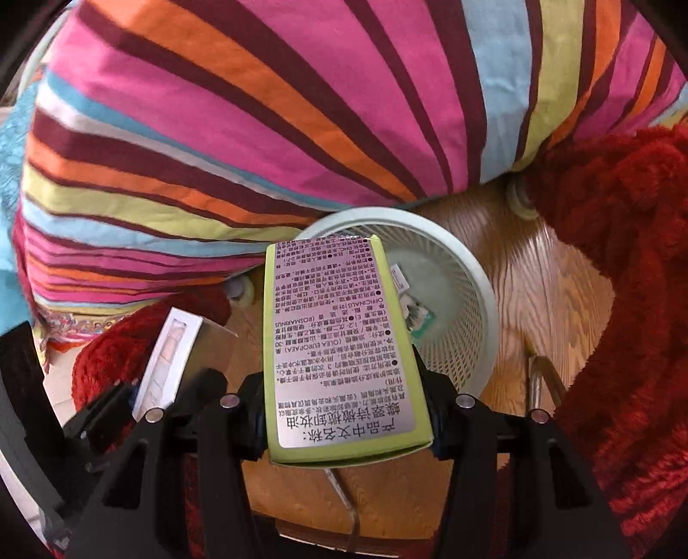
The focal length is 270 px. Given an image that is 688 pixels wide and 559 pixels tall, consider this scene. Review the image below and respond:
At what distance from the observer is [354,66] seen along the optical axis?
0.240 ft

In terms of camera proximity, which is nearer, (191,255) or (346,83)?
(346,83)

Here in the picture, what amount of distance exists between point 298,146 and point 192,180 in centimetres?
6.0

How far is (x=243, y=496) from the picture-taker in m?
0.044

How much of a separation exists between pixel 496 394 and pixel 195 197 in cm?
50.7

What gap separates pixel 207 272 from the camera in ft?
0.965

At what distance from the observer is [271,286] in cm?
10.4

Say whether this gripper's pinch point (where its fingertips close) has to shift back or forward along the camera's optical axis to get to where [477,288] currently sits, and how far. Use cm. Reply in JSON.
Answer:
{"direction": "forward", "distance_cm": 7.2}

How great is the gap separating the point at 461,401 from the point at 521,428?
0.026 meters

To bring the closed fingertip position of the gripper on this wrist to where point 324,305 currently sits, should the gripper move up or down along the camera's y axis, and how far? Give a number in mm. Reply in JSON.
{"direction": "up", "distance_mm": 29}

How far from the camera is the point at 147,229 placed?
5.56 inches

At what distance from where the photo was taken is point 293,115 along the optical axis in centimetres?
9.4

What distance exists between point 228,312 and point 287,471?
54.5cm

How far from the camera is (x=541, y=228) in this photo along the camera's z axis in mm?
333

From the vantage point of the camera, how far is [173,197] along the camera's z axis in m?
0.123

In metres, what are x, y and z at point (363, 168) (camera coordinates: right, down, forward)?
(0.010, -0.073, 0.154)

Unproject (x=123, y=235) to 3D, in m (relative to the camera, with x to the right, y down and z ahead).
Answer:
(-0.159, -0.035, 0.134)

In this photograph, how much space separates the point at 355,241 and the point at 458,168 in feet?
0.415

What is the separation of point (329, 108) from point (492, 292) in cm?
18.4

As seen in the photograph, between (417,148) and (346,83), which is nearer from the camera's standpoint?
(346,83)

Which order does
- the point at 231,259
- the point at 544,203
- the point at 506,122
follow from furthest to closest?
the point at 231,259
the point at 544,203
the point at 506,122

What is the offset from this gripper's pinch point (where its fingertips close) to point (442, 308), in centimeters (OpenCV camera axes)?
(13.8, -0.3, 24.1)

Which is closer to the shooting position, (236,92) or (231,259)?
(236,92)

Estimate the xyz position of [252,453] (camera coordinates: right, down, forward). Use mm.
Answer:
(-30, 52, 66)

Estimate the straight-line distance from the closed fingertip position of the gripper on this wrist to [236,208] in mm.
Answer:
119

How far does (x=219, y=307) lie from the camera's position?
0.426m

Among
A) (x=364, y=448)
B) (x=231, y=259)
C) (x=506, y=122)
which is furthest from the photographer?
(x=231, y=259)
